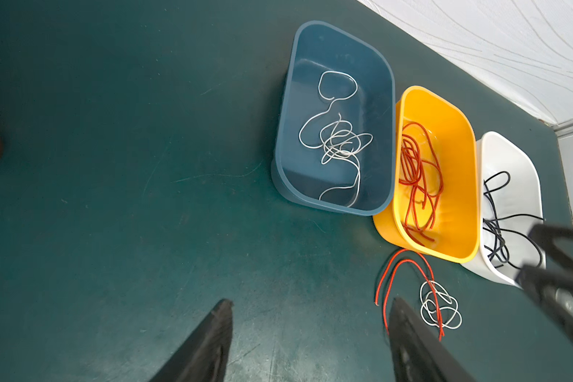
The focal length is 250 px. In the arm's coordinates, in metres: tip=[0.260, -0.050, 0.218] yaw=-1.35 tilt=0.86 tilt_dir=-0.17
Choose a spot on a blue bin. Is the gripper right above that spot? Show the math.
Blue bin: pixel (374, 161)
Where the gripper would land: (235, 279)
Offset right in the picture: about 0.183 m
Offset up in the picture: about 0.150 m
Picture right, in the arm's axes = (cos(yaw), sin(yaw)) = (cos(-1.35), sin(-1.35)) = (0.219, -0.976)
Picture up, in the arm's axes = (-sin(yaw), cos(yaw)) = (0.976, 0.219)
Move = offset right * picture right + offset up * picture up = 0.183 * (0.219, -0.976) + 0.150 * (0.976, 0.219) = (0.186, -0.146) m
New position = tip + move = (0.260, -0.050) + (0.186, -0.146) = (0.446, -0.196) m
Length of the move = sqrt(0.186^2 + (-0.146)^2) = 0.236 m
Lined up (within 0.02 m)? 0.236 >= 0.02, so no
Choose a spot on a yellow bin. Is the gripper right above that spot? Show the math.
Yellow bin: pixel (456, 192)
Where the gripper would land: (235, 279)
Offset right in the picture: about 0.349 m
Offset up in the picture: about 0.121 m
Picture right, in the arm's axes = (cos(yaw), sin(yaw)) = (cos(-1.35), sin(-1.35)) = (0.219, -0.976)
Picture up, in the arm's axes = (-sin(yaw), cos(yaw)) = (0.976, 0.219)
Move = offset right * picture right + offset up * picture up = 0.349 * (0.219, -0.976) + 0.121 * (0.976, 0.219) = (0.195, -0.314) m
New position = tip + move = (0.260, -0.050) + (0.195, -0.314) = (0.455, -0.364) m
Length of the move = sqrt(0.195^2 + (-0.314)^2) = 0.370 m
Lined up (within 0.02 m)? 0.370 >= 0.02, so no
